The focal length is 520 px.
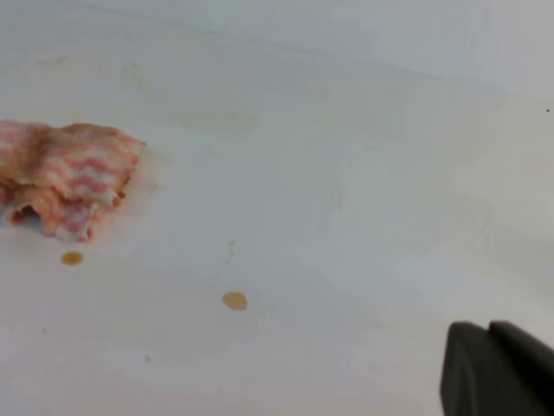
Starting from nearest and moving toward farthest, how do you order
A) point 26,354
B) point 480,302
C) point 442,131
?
1. point 26,354
2. point 480,302
3. point 442,131

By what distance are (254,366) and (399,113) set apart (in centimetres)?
31.6

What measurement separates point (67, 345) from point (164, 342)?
0.047 metres

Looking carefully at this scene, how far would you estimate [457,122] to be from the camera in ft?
1.651

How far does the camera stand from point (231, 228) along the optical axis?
0.346m

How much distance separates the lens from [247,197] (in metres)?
0.372

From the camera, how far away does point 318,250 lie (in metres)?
0.344

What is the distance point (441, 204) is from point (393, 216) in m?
0.046

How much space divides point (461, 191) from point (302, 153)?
13.0 centimetres

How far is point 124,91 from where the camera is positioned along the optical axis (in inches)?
17.60

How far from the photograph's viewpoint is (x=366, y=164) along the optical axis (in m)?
0.428

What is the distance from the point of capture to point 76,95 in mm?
430

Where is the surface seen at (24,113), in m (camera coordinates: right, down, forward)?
(-0.182, -0.082, 0.399)

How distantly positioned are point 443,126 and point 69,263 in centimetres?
35.6

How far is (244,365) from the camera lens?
27.2cm

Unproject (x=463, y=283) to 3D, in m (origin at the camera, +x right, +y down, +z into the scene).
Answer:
(0.127, 0.039, 0.343)

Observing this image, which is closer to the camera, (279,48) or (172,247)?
(172,247)

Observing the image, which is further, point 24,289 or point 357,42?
point 357,42

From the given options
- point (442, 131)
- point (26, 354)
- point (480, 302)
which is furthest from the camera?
point (442, 131)

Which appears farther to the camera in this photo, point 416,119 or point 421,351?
point 416,119

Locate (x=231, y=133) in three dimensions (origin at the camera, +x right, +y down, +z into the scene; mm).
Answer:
(-29, -73, 428)

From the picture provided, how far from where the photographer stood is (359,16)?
1.794 feet

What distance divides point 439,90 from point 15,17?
42.6 cm
